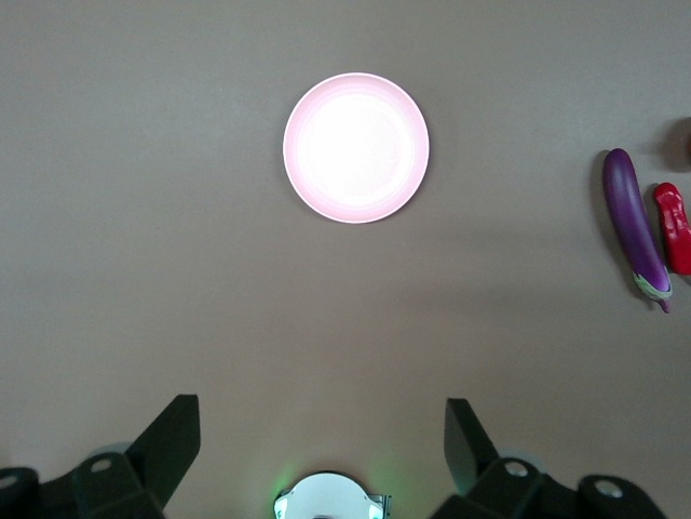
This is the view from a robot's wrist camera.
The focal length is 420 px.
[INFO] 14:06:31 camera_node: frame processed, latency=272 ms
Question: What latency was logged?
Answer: 272 ms

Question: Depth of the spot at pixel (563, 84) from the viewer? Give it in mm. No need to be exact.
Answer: 560 millimeters.

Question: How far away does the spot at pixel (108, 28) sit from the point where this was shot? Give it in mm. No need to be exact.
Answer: 569 millimeters.

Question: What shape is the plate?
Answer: Round

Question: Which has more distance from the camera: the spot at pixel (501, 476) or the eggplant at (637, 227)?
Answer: The eggplant at (637, 227).

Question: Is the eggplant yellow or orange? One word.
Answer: Purple

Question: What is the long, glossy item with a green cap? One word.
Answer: Eggplant

